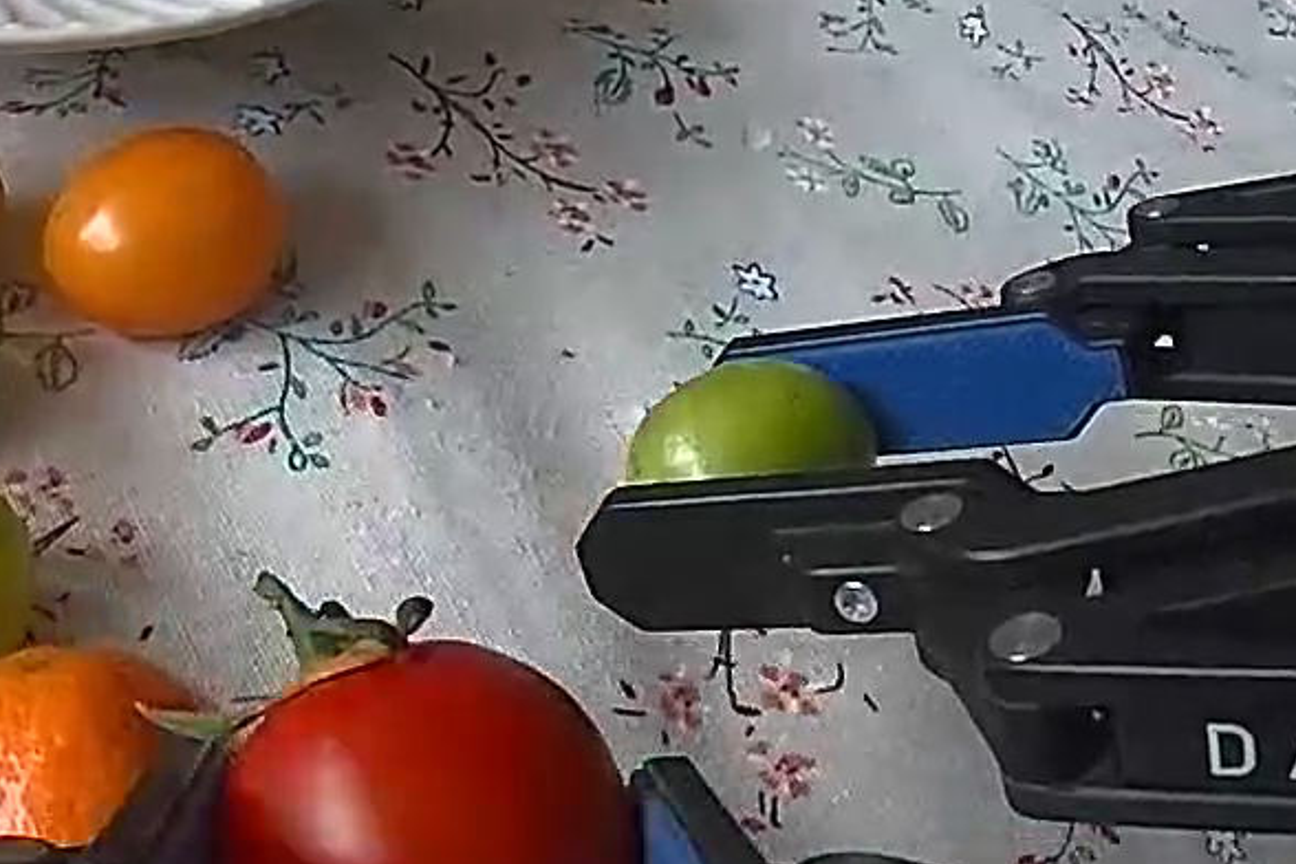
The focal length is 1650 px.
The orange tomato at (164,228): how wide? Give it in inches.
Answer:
1.5
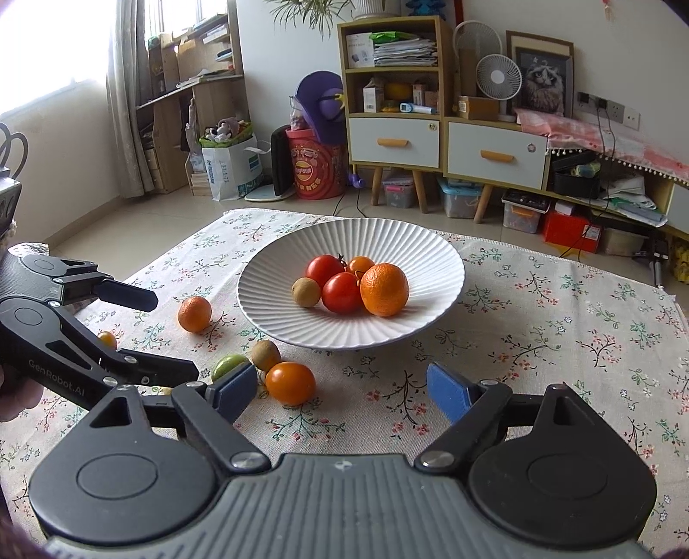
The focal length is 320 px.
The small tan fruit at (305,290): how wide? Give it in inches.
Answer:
1.0
